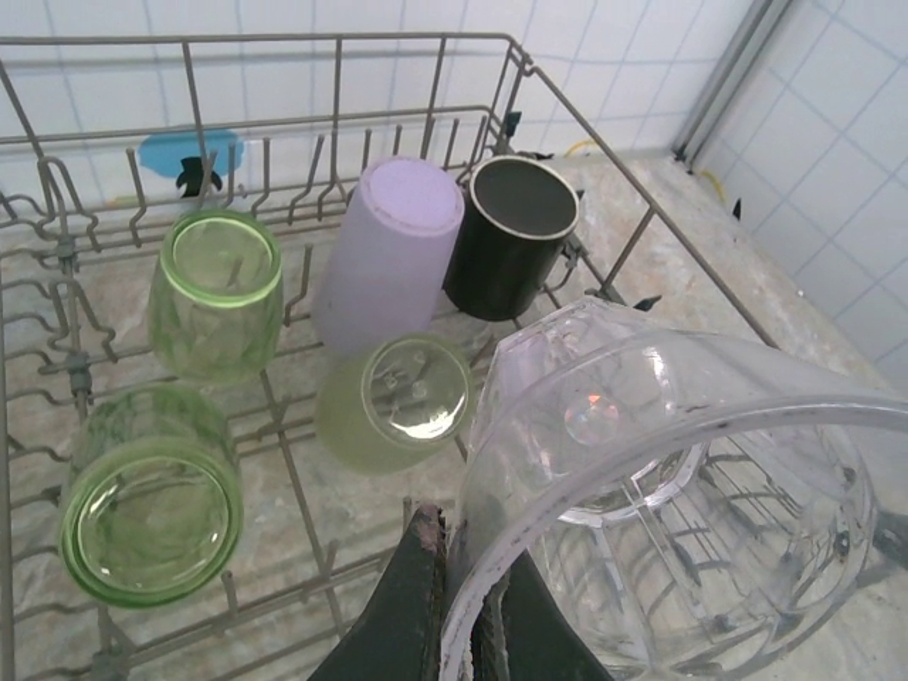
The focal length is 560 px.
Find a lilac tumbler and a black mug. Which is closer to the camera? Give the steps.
Lilac tumbler: pixel (379, 290), depth ≈ 32.6 cm
Black mug: pixel (521, 213), depth ≈ 36.8 cm
Comparison: 32.6 < 36.8
Closer to the camera: lilac tumbler
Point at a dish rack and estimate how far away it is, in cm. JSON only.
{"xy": [77, 258], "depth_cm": 40.9}
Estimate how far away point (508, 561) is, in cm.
7.2
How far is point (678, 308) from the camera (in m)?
0.552
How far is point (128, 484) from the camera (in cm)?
19.5
